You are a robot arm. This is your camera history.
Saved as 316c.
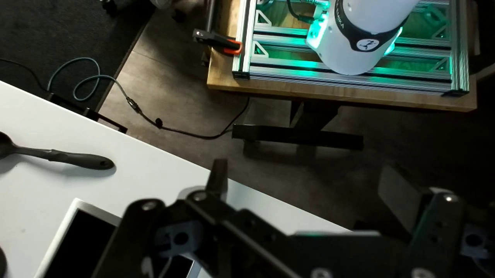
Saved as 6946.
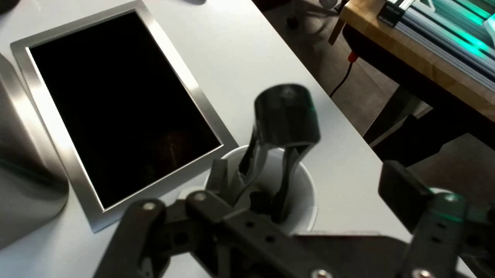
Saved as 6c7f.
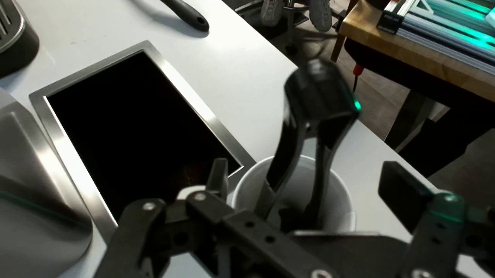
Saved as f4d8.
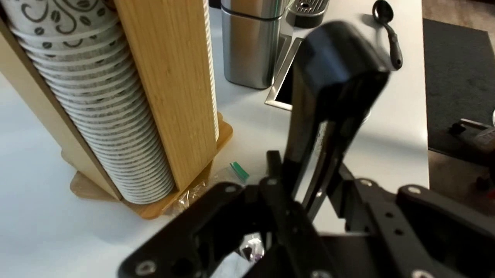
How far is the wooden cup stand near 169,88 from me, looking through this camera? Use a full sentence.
From the lens, the wooden cup stand near 169,88 is about 30.7cm away.
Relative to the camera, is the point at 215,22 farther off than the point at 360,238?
Yes
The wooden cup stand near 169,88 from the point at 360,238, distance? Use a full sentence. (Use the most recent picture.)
The direct distance between the wooden cup stand near 169,88 and the point at 360,238 works out to 26.1cm.
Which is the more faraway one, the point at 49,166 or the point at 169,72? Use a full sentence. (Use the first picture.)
From the camera's viewpoint, the farther of the point at 49,166 and the point at 169,72 is the point at 169,72.
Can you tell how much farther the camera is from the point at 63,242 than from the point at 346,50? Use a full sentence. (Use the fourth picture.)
The additional distance from the camera to the point at 63,242, beyond the point at 346,50, is 32.5cm.
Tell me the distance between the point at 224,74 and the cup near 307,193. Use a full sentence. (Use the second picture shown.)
In the real scene, the point at 224,74 and the cup near 307,193 are separated by 23.5cm, point to point.
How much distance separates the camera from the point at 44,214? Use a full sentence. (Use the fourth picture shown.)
From where the picture was taken, the point at 44,214 is about 44.6cm away.
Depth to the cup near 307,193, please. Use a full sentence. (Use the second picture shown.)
The distance between the lens and the cup near 307,193 is 22.8cm.
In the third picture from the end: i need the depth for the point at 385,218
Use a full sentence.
The range from the camera to the point at 385,218 is 34.6cm.
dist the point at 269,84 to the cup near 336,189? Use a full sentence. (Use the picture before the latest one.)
Measured in 3D, the distance from the point at 269,84 to the cup near 336,189 is 23.6cm.
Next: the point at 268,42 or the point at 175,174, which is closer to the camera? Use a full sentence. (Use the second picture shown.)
Of the point at 268,42 and the point at 175,174, the shallower in depth is the point at 175,174.
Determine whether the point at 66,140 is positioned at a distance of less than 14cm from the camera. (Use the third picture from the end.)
No
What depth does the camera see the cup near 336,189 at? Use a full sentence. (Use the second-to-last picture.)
The range from the camera to the cup near 336,189 is 21.6cm.
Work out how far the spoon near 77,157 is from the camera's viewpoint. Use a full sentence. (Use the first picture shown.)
The spoon near 77,157 has a depth from the camera of 55.9cm.
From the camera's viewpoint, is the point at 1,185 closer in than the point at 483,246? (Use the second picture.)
No
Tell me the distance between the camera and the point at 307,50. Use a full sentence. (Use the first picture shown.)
The estimated depth of the point at 307,50 from the camera is 61.8cm.
